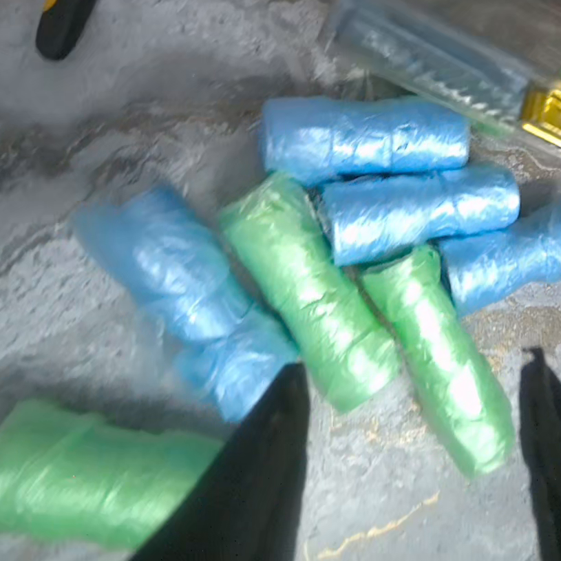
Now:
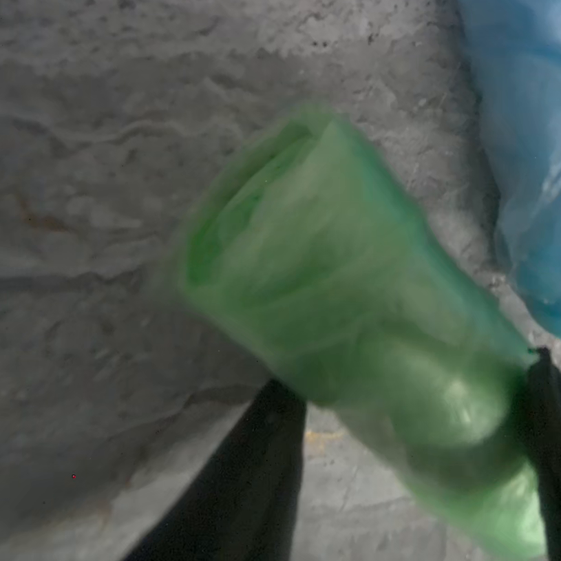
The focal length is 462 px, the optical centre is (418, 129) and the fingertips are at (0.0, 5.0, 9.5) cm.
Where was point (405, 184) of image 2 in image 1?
[117, 380]
